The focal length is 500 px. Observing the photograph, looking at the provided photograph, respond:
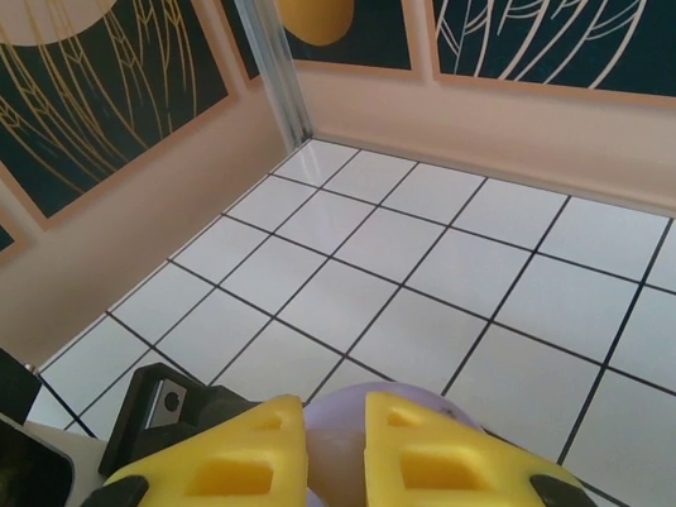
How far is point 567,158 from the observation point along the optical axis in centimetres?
57.9

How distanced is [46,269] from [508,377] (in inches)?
21.30

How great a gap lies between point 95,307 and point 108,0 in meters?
0.374

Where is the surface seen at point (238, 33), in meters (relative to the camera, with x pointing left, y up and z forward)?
(0.146, 0.322, 0.715)

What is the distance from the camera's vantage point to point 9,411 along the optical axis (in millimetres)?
107

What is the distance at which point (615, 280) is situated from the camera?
0.473 meters

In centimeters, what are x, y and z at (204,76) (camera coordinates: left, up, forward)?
(19.0, 25.1, 69.6)

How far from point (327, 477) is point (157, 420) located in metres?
0.078

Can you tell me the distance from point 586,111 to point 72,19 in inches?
22.72

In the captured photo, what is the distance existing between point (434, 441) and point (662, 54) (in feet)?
1.689

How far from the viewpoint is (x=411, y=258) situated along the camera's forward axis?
0.556 m

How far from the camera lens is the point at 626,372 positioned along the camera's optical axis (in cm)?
40.8

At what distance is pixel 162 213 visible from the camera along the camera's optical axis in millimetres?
701

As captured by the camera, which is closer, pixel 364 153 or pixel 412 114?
pixel 412 114

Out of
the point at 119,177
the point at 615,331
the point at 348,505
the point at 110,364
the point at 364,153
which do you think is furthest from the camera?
the point at 364,153

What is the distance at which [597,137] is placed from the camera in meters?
0.541

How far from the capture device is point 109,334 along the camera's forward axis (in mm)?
582

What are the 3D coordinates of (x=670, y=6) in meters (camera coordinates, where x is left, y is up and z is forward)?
(-0.284, 0.211, 0.424)

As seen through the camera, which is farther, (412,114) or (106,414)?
(412,114)

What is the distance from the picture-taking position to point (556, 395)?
408 mm

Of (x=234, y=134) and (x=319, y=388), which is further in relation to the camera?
(x=234, y=134)

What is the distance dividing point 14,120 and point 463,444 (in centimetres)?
61.9

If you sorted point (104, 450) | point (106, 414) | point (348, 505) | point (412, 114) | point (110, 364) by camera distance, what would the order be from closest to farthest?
point (348, 505) → point (104, 450) → point (106, 414) → point (110, 364) → point (412, 114)
